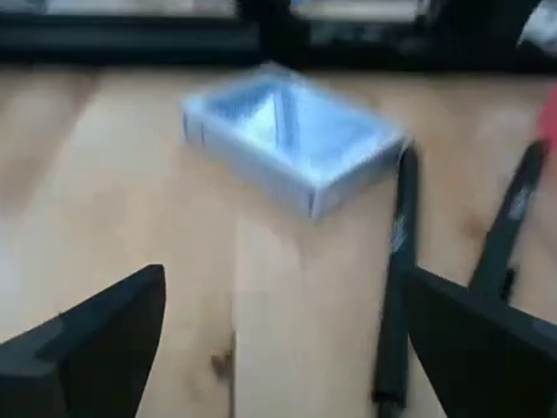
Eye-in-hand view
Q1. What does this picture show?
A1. It shows a blurry view of a pale box and two dark pen-like objects on a wooden surface, between dark gripper fingers.

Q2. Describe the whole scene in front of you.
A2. A pale, shallow rectangular box sits on a light wooden surface, with two dark, slender pen-like objects to its right. Dark gripper fingers reach in from the lower left and lower right, and a dark bar runs across the background. The picture is blurry, and part of something pinkish-red shows at the right edge.

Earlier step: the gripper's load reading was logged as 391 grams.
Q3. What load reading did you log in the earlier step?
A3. The logged load reading was 391 grams.

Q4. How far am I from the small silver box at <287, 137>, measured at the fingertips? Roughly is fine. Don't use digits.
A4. nine centimetres

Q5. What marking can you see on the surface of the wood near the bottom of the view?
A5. There is a dark brown mark that looks like a knot in the wood.

